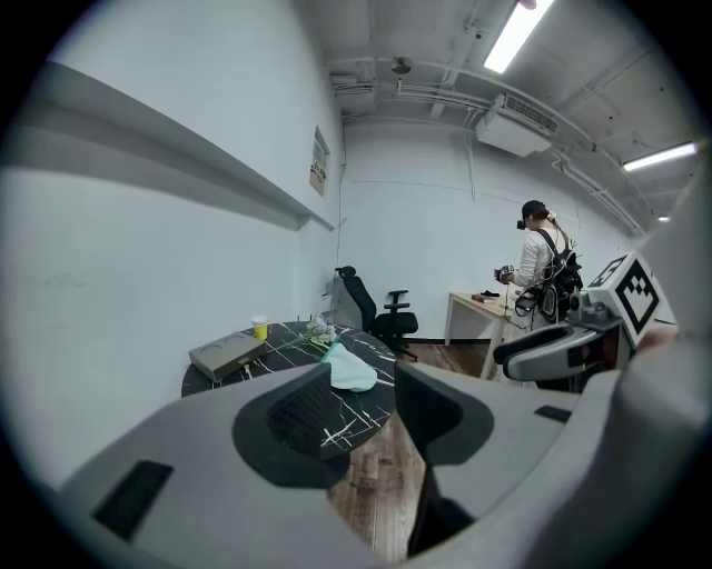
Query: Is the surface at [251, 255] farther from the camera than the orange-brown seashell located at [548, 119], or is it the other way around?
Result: No orange-brown seashell in view
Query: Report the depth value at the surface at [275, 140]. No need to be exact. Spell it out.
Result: Two feet
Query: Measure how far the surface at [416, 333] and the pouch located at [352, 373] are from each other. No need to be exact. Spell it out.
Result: Six feet
